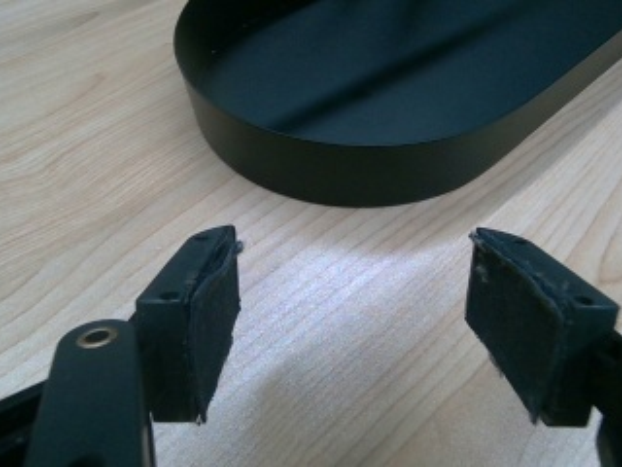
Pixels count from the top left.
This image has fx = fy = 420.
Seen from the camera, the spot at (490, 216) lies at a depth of 15 centimeters.
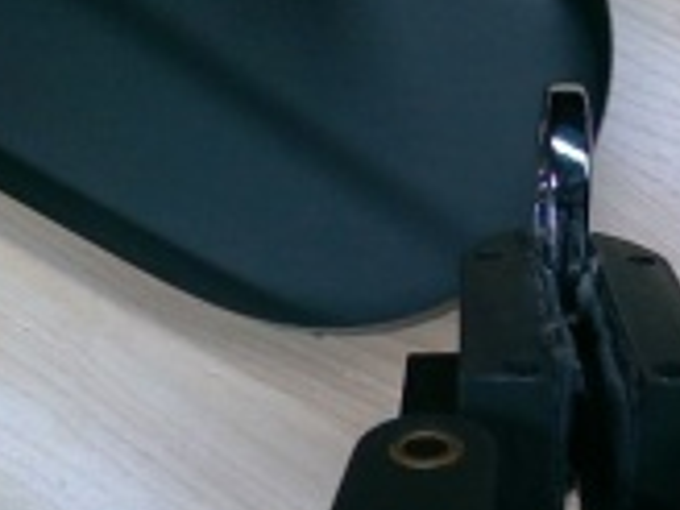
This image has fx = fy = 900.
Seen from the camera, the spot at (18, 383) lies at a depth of 28 centimeters.
